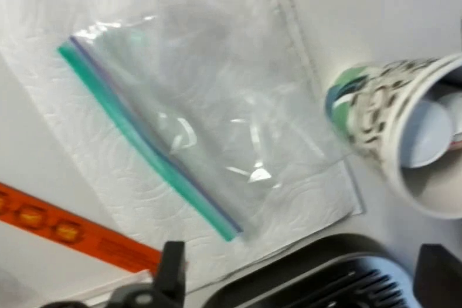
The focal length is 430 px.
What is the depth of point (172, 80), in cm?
29.6
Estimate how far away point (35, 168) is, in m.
0.306
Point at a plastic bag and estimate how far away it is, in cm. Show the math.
Location: (190, 75)
Endpoints: (139, 151), (284, 40)
Span in the image = √((284 - 139)² + (151 - 40)²) = 183 px
Actual span ≈ 12.8 cm
Distance from the camera = focal length · actual span / span in the image = 430 · 12.8 / 183 = 30.1 cm
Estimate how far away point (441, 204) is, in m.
0.245
